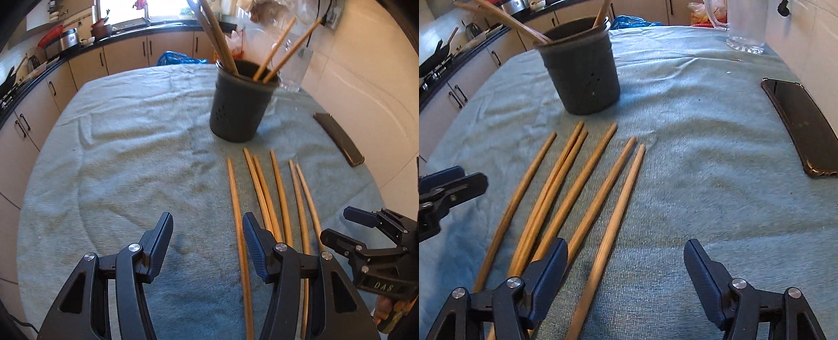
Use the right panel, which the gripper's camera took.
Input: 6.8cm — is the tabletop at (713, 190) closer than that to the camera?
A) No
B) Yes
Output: A
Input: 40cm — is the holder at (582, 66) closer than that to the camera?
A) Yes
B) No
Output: A
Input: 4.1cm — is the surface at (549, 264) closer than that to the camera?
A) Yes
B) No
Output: B
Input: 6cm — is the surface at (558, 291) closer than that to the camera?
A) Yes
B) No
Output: B
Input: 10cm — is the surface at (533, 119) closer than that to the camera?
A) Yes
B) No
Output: B
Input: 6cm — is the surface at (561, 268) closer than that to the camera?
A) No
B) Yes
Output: A
